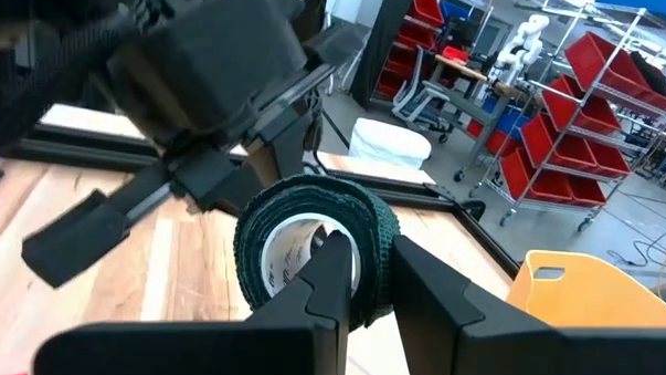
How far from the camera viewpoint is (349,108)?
4420 mm

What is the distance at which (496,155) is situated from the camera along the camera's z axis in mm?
3224

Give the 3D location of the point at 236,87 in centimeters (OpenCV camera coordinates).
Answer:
(-3.0, -3.1, 11.2)

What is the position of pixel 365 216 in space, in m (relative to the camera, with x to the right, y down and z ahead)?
(0.009, 0.008, 0.100)

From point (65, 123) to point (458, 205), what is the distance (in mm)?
698

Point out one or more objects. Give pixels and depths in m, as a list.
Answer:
- white core [283, 253]: 0.111 m

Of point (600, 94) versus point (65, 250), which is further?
point (600, 94)

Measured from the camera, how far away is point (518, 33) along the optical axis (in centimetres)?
298.2

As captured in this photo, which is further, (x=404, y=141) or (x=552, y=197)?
(x=552, y=197)

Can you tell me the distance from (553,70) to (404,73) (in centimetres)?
185.0

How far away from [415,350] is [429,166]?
361.0 cm

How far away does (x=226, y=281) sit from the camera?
387mm

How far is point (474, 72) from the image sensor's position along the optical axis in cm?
351.8

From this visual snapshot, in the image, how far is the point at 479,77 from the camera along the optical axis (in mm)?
3448

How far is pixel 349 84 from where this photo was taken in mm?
5055

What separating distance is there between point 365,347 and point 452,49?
4248 mm

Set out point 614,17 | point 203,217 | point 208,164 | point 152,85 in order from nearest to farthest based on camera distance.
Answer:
point 152,85, point 208,164, point 203,217, point 614,17

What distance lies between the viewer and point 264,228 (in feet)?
0.346
